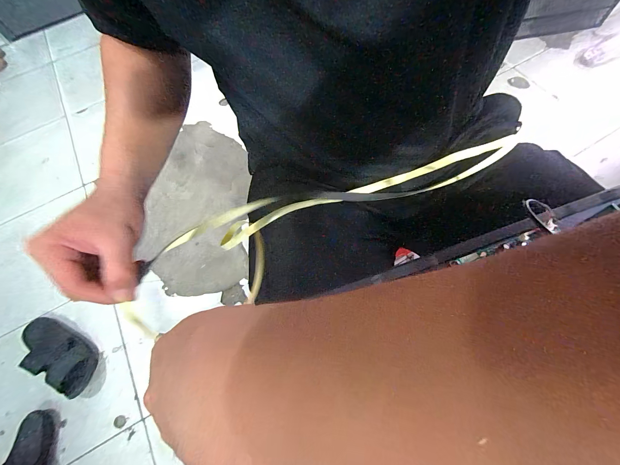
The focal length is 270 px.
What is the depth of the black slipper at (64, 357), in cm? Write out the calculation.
Opposite edges: (22, 331), (92, 377)
Physical size across the line of sight ≈ 21.8 cm
Apparent size = sqrt((92 - 22)^2 + (377 - 331)^2) = 84 px
Distance = focal length * physical size / apparent size = 270 * 21.8 / 84 = 70.1 cm
